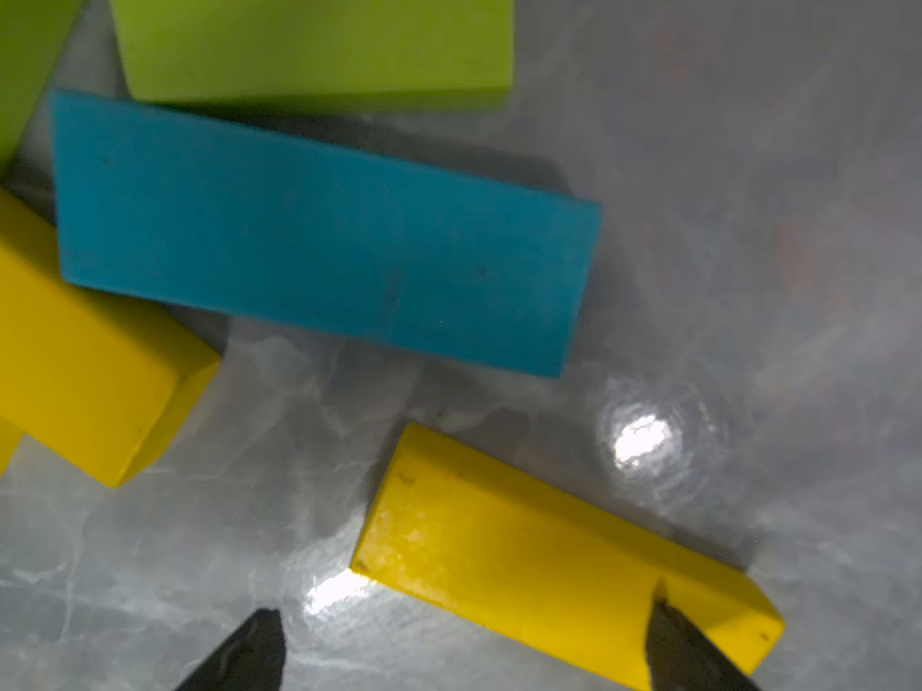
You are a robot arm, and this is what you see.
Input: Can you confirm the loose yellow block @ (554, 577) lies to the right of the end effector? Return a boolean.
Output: true
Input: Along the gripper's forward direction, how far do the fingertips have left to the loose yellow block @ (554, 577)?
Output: around 5 mm
